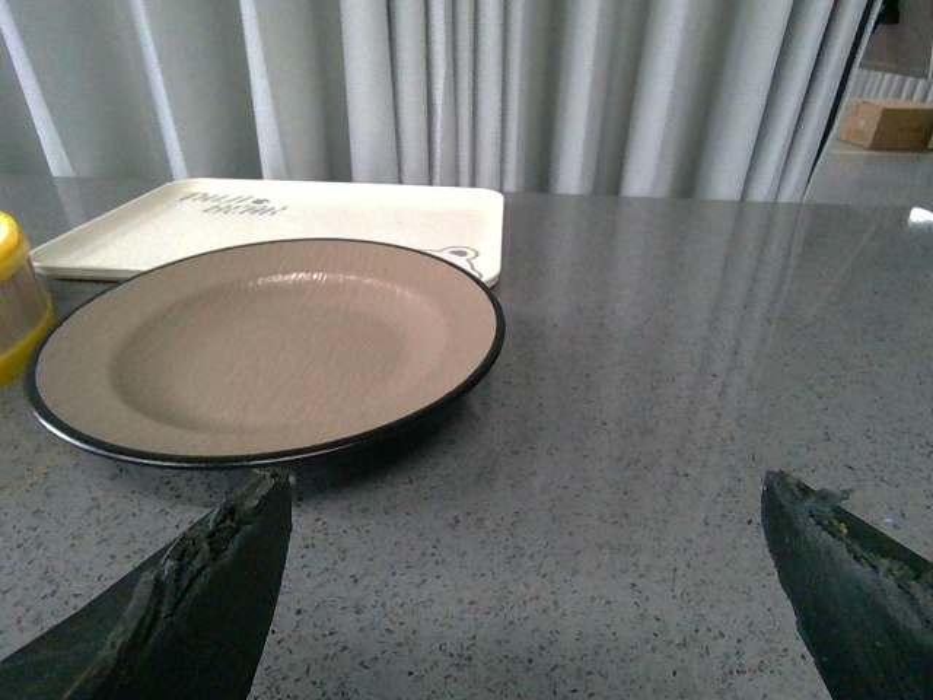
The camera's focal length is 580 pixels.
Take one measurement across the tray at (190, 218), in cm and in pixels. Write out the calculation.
Real size: about 38.9 cm
Edge pixels: (76, 228), (500, 233)
Apparent size = sqrt((500 - 76)^2 + (233 - 228)^2) = 424 px
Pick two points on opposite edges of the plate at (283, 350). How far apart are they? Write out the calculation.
Real size: about 21.2 cm
Edge pixels: (28, 387), (504, 319)
Apparent size = sqrt((504 - 28)^2 + (387 - 319)^2) = 481 px
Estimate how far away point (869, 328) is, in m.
0.409
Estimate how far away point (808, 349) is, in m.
0.380
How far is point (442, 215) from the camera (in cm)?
60.8
